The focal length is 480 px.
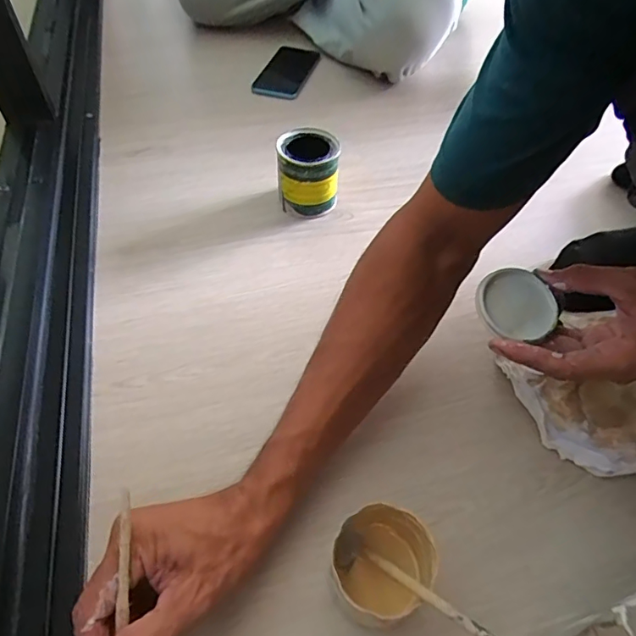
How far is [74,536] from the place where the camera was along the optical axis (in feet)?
1.203

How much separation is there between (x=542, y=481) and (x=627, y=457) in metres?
0.070

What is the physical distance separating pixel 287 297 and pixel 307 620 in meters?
0.289

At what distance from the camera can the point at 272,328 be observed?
48.0 centimetres

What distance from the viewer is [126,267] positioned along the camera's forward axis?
52.2 centimetres

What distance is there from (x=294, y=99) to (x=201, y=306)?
1.389ft

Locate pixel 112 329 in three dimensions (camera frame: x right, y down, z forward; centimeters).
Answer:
(-20.1, 1.1, 47.0)

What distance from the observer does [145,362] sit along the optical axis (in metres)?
0.449

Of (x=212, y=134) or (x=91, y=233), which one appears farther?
(x=212, y=134)

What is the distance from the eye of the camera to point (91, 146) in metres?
0.656

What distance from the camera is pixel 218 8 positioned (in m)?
0.827

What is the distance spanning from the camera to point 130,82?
745 millimetres

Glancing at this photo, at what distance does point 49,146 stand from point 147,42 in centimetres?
32.8

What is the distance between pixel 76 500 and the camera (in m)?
0.380

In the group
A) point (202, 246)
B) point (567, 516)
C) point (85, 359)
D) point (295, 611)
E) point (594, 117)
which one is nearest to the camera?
point (594, 117)

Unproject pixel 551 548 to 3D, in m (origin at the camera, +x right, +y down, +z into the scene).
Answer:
(0.177, 0.174, 0.365)

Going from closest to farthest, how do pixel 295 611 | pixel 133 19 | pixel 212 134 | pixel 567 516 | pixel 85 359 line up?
pixel 295 611, pixel 567 516, pixel 85 359, pixel 212 134, pixel 133 19

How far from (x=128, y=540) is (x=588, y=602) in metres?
0.315

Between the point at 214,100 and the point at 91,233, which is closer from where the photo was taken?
the point at 91,233

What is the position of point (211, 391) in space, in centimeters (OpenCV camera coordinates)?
(-9.6, 6.7, 43.4)

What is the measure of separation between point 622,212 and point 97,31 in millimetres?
835

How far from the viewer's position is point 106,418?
0.413m

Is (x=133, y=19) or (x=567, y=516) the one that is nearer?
(x=567, y=516)
